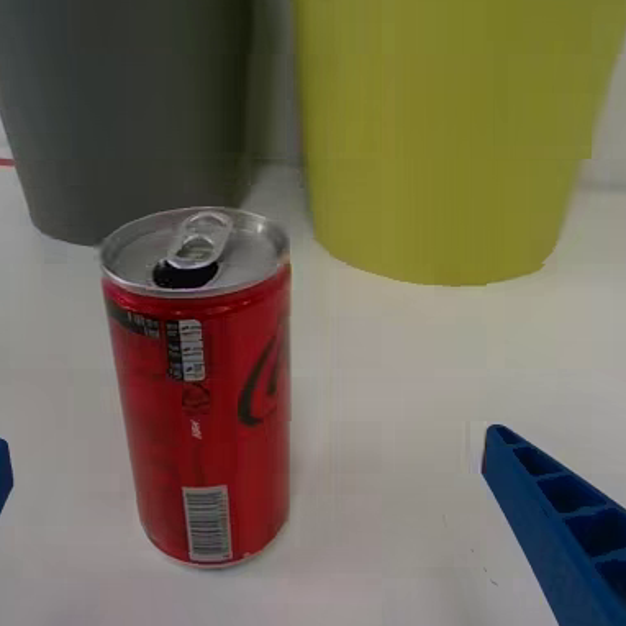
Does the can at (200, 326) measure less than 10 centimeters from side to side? Yes.
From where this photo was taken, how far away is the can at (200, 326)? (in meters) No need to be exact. Around 0.16 meters.
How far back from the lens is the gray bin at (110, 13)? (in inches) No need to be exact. Around 13 inches.
